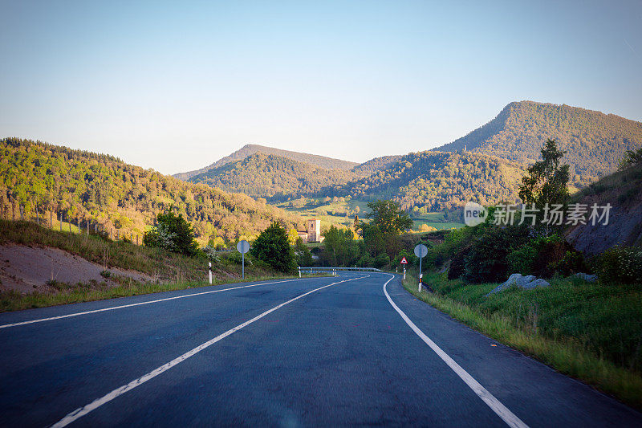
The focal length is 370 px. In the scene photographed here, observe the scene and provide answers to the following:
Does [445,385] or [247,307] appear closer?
[445,385]

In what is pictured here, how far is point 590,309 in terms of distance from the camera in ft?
30.8

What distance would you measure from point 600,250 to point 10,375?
22.2m

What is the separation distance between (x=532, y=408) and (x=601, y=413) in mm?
564

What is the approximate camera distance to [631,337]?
20.1 ft

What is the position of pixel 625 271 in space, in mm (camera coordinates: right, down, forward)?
(9114, 1729, 10953)

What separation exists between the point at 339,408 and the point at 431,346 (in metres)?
3.25

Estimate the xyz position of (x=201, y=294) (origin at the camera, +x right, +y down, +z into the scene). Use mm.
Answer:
(-4322, 2910, 13273)

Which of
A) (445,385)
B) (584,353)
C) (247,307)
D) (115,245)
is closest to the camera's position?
(445,385)

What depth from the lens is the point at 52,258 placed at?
14789 mm

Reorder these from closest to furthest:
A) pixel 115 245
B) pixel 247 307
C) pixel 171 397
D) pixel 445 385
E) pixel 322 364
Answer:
pixel 171 397
pixel 445 385
pixel 322 364
pixel 247 307
pixel 115 245

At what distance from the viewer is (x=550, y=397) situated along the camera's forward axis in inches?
146

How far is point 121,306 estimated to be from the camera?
29.9 ft

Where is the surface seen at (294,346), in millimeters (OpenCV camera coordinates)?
(-399, 2025, 5598)

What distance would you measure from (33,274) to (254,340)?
36.9ft

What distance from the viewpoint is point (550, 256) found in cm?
1898

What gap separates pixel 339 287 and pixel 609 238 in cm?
1429

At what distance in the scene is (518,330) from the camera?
7.75 metres

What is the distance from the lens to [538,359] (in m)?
5.52

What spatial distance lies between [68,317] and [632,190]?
25090 mm

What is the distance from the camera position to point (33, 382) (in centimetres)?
350

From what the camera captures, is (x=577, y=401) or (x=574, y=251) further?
(x=574, y=251)
